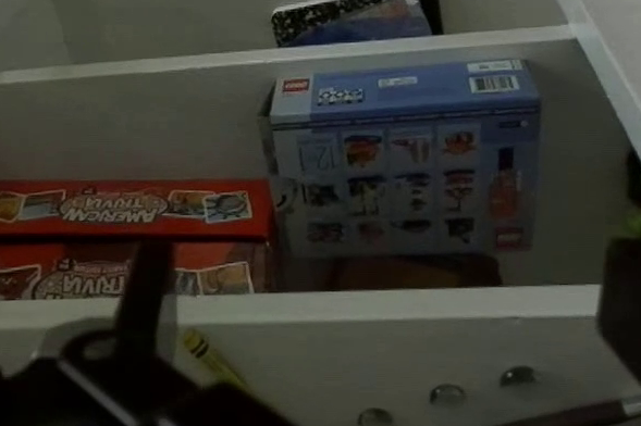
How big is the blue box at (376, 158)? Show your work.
Real size ≈ 19.3 cm
Edges: (271, 161), (538, 155)
Size in the image = sqrt((538 - 271)^2 + (161 - 155)^2) = 267 px
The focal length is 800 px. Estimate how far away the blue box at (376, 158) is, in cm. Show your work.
Distance = focal length * real size / size in the image = 800 * 19.3 / 267 = 57.8 cm
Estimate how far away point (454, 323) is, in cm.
37.6
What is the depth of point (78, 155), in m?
0.700
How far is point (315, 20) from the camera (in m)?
0.898
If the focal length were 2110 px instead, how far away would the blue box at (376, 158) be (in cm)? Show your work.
Distance = focal length * real size / size in the image = 2110 * 19.3 / 267 = 152.5 cm
